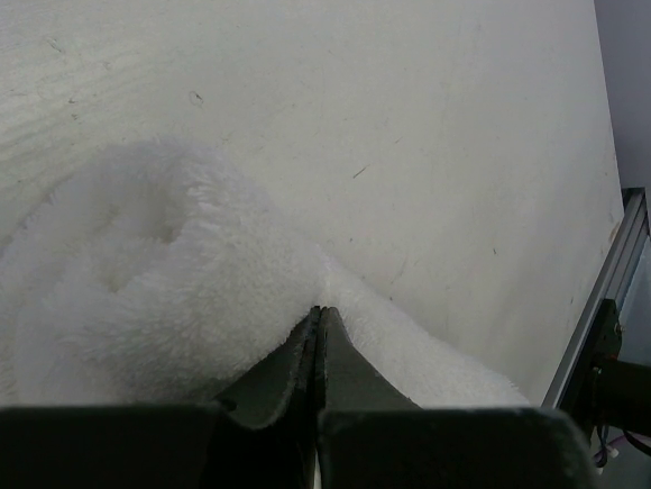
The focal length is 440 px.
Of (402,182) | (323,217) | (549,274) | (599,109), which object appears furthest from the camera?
(599,109)

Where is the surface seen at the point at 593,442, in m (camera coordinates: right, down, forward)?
(0.275, 0.203, 0.433)

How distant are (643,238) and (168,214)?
650 millimetres

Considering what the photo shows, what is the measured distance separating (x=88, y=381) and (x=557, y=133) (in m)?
0.39

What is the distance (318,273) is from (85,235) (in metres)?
0.07

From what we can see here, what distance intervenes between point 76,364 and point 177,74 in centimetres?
9.4

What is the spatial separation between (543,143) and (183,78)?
0.30 meters

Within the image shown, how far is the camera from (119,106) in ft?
0.44

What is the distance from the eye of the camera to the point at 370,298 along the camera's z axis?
158mm

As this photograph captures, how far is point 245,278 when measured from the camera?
4.71 inches

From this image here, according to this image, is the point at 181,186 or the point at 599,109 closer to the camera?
the point at 181,186

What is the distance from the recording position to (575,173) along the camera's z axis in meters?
0.40

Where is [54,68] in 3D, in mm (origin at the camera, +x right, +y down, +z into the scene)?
(-75, -49, 124)

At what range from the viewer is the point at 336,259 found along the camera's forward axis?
199mm

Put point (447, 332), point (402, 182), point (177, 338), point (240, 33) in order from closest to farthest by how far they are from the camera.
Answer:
point (177, 338) → point (240, 33) → point (402, 182) → point (447, 332)

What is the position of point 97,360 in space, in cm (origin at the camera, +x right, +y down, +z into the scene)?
(-5.8, 2.9, 11.3)

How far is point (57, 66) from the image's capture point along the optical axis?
0.408 ft

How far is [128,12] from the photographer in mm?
136

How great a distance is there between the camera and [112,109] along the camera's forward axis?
0.440 ft

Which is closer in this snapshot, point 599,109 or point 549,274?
point 549,274

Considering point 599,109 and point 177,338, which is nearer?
point 177,338

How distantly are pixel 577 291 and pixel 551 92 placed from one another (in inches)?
7.56

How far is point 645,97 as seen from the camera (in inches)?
19.28
